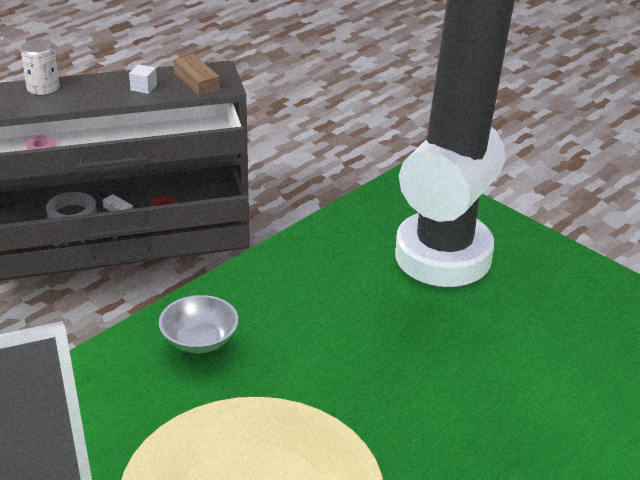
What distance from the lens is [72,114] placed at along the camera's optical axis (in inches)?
100.15

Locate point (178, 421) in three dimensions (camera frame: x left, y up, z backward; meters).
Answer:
(0.135, -0.173, -1.082)

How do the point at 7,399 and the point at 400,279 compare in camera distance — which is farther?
the point at 400,279

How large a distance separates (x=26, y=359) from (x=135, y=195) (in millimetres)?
1853

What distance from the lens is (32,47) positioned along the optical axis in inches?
100.49

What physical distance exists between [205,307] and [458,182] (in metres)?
0.302

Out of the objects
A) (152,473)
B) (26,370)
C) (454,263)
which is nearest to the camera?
(26,370)

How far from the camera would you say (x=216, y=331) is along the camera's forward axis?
1208 millimetres

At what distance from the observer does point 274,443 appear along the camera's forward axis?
1.078 m

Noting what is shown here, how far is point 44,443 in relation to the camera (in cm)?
92.9

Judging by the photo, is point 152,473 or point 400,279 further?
point 400,279

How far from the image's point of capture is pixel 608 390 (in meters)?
1.153

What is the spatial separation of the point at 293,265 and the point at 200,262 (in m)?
1.548

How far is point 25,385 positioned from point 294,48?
2981 millimetres

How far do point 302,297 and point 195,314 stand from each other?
124 mm

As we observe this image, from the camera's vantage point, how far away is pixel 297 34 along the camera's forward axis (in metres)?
3.870

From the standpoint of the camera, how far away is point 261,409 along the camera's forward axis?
110.0 cm

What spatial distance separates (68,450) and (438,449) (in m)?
0.354

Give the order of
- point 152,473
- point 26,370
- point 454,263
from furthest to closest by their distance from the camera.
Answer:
point 454,263, point 152,473, point 26,370

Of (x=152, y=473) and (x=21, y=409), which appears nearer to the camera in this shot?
(x=21, y=409)

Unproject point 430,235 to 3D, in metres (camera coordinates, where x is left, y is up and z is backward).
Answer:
(-0.124, 0.005, -1.274)

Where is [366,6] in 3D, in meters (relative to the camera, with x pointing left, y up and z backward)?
(-0.167, 0.837, -4.061)

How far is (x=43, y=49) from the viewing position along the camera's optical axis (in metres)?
2.546
